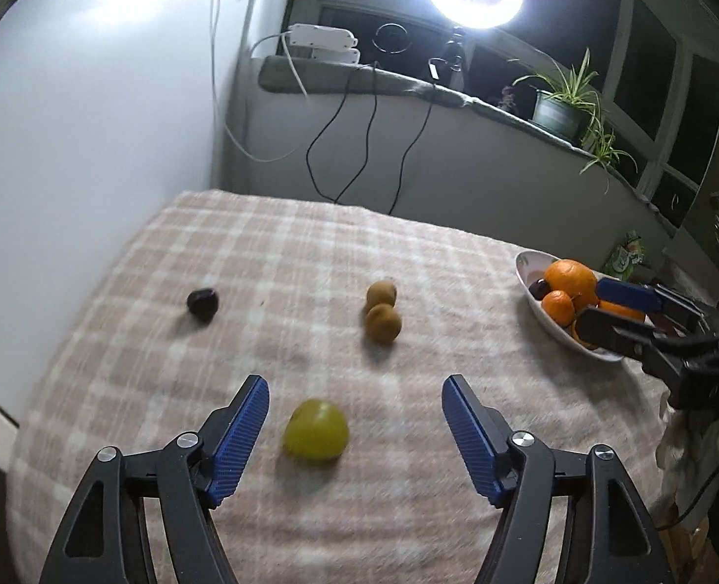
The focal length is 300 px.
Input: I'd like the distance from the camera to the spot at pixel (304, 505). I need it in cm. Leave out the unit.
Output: 12.3
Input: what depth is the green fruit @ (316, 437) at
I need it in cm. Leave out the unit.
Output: 13.4
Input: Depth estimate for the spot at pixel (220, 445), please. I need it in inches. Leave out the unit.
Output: 2.8
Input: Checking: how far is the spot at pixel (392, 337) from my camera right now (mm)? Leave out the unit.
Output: 220
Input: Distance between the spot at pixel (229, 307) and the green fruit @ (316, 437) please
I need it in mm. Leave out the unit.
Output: 126
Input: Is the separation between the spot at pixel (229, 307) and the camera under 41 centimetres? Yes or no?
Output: yes
